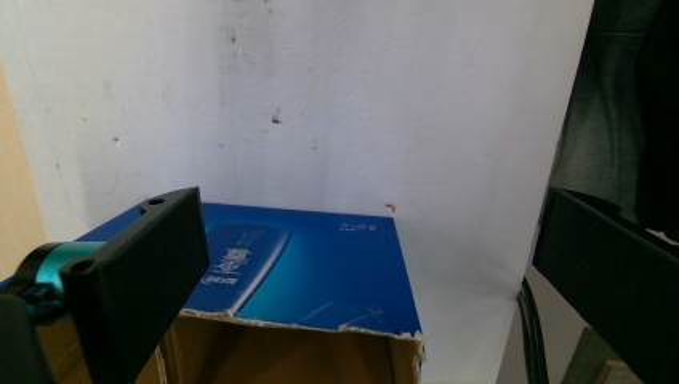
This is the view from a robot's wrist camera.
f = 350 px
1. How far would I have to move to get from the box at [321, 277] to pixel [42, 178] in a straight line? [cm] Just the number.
31.0
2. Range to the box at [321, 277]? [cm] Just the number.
23.3
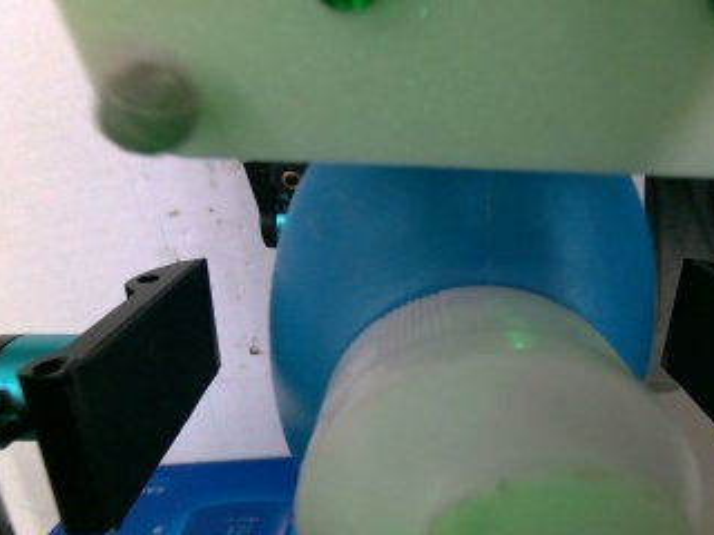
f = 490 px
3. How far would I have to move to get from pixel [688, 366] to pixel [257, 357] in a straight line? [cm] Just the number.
28.2
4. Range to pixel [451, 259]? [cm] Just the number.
7.9
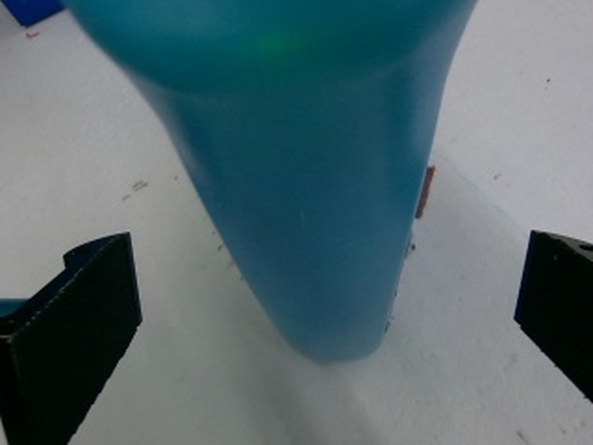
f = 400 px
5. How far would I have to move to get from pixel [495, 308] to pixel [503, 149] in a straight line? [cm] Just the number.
8.4
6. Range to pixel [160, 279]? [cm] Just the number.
19.6
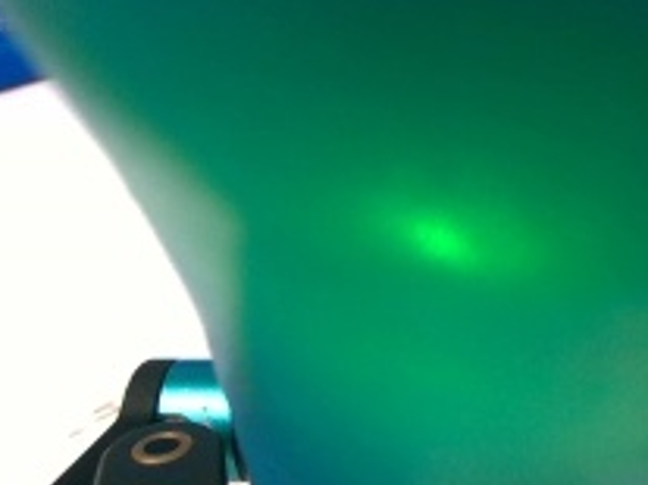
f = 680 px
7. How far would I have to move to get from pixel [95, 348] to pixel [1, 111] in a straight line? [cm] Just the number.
15.8
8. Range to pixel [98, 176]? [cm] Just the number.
28.2
